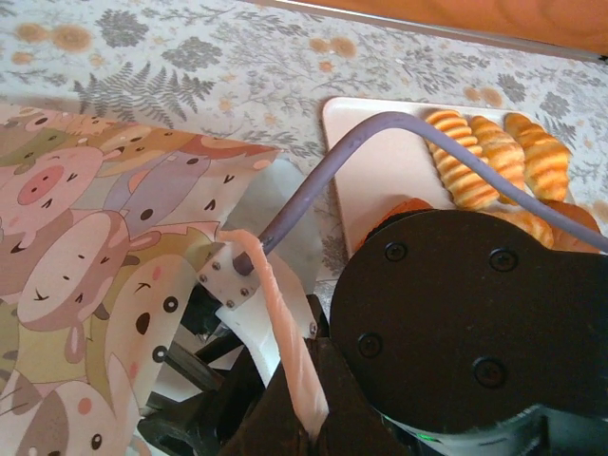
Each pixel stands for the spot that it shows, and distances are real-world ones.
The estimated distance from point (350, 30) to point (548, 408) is 60.3 cm.
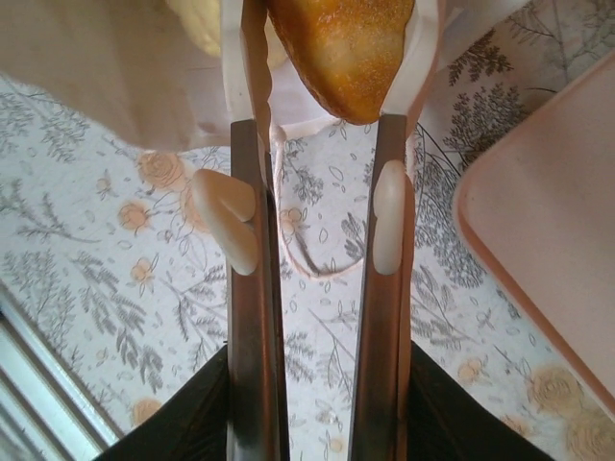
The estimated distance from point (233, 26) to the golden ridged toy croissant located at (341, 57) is 3.5 cm.
